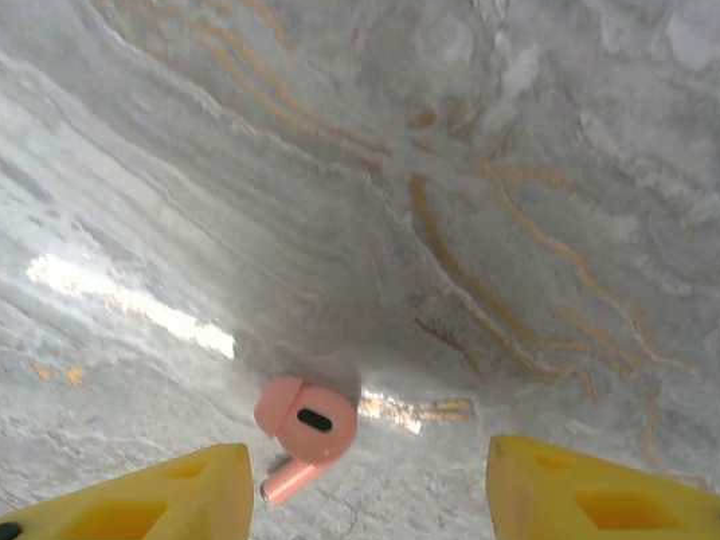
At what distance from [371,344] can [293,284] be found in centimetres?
2.1

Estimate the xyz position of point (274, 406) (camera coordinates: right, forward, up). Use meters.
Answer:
(-0.018, 0.109, -0.028)

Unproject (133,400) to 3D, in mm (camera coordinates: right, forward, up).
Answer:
(-51, 118, -30)

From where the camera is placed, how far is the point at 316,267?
0.353ft

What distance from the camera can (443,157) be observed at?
0.100m

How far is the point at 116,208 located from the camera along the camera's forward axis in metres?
0.107

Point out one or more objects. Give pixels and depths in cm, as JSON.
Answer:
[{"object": "grey-veined marble bench", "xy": [496, 130], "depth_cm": 9.8}]

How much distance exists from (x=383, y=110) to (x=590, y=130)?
0.039m

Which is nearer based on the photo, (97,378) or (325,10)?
(325,10)

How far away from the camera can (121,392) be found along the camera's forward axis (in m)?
0.118

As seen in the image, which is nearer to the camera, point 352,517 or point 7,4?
point 7,4

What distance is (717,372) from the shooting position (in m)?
0.109

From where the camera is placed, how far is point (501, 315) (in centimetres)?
10.8

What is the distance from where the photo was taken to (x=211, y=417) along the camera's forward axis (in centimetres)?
11.8

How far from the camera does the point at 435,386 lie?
0.113m

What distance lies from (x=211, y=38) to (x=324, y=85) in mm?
23

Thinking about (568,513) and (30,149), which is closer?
(568,513)
